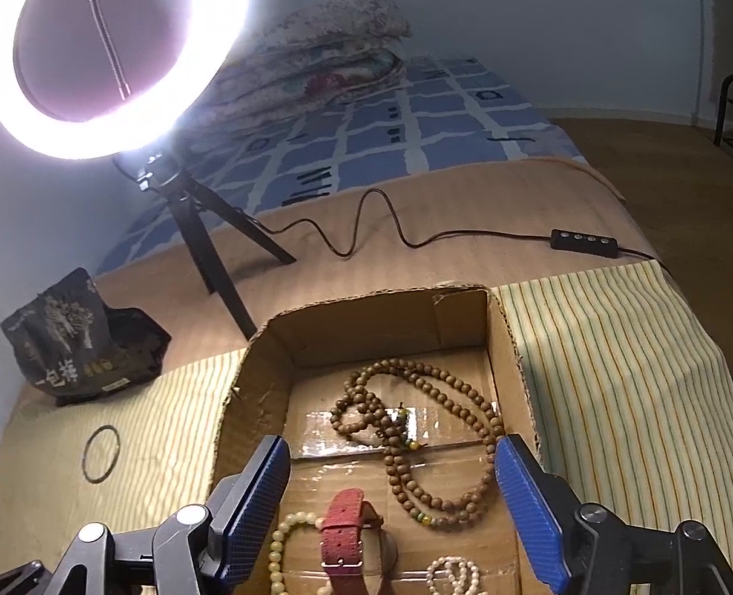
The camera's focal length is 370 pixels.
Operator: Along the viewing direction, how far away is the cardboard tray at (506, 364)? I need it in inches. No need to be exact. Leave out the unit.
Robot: 8
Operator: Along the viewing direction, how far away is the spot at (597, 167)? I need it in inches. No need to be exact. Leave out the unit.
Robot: 40
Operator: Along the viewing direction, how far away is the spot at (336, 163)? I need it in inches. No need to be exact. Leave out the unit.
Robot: 25
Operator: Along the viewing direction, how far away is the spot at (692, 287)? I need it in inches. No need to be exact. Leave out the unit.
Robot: 24
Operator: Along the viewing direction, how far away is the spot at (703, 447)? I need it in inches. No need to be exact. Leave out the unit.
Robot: 6
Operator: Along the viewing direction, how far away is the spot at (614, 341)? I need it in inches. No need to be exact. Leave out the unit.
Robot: 9
